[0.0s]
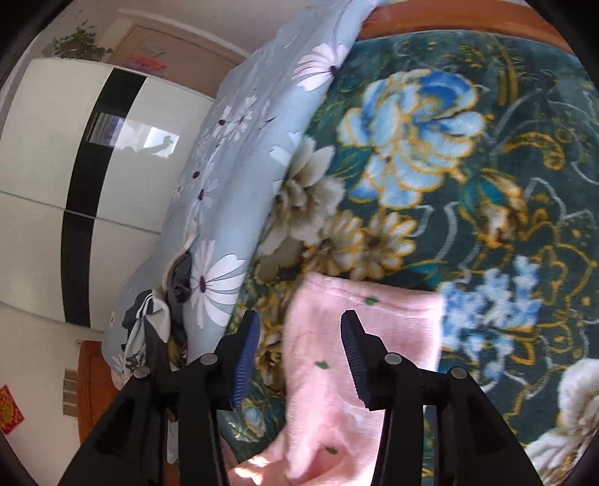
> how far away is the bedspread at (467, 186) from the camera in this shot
15.3 cm
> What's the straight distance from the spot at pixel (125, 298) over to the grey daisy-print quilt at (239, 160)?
122.0 cm
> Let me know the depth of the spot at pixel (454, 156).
16.3 cm
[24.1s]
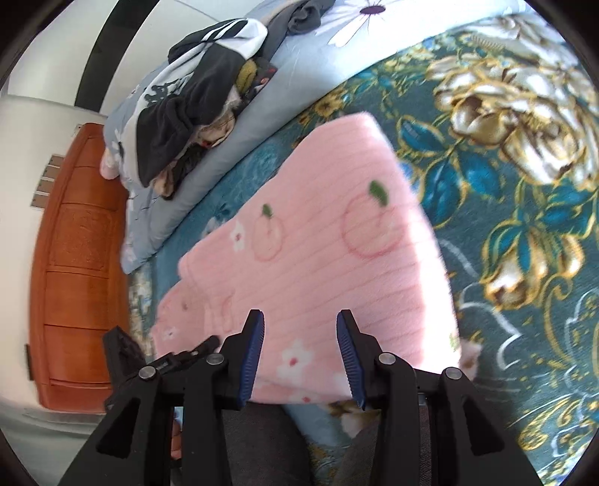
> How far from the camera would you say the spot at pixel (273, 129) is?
31.1 cm
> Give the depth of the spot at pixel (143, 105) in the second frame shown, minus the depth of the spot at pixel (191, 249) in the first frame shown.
-24.8 cm
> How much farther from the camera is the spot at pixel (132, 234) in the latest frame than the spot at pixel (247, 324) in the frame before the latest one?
54.0 cm
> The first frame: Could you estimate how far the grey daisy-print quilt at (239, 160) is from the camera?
37.9 cm
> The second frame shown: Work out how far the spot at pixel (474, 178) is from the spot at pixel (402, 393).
17.9 cm
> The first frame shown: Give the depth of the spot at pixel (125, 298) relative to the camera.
106.1 cm
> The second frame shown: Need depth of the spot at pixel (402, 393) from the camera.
5.6 cm
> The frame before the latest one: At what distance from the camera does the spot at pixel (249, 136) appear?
37.2 cm
